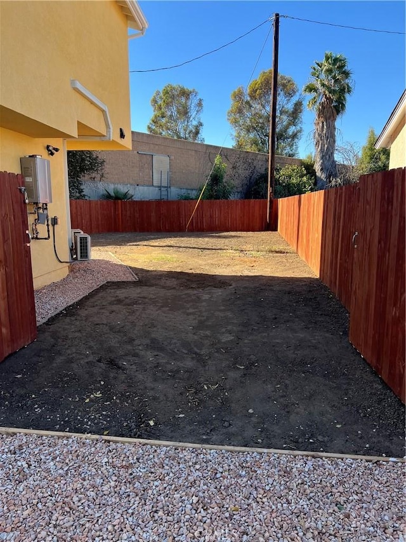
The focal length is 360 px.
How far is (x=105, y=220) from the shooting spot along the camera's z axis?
19984 millimetres

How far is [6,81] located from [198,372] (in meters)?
3.93

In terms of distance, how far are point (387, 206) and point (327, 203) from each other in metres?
4.25

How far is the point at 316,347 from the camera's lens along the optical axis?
4203 mm

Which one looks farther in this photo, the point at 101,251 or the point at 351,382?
the point at 101,251

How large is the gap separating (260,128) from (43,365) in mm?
38447

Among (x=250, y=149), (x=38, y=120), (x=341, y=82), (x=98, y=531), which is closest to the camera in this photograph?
(x=98, y=531)

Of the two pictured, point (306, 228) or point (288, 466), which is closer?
point (288, 466)

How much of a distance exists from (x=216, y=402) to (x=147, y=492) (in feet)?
3.70

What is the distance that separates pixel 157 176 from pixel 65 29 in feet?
62.3

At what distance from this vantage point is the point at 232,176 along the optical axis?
27.6m

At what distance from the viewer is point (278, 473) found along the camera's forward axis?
2203mm

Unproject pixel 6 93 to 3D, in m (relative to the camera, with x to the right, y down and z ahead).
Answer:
(-2.27, -2.05, 4.13)

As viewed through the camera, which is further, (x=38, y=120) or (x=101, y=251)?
(x=101, y=251)

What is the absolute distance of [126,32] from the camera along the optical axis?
8867mm

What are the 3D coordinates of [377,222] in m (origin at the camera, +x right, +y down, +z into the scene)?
(1.70, -0.47, 3.47)

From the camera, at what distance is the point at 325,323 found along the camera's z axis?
16.5 feet

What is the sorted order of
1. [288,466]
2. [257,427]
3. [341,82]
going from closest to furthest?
[288,466], [257,427], [341,82]

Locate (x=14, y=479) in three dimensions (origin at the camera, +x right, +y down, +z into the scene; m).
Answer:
(-1.13, 1.25, 2.15)

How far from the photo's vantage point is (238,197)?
27891mm

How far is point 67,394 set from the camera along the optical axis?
3.18m

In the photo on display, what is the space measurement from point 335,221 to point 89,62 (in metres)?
5.46

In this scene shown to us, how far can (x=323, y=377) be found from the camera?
11.5ft
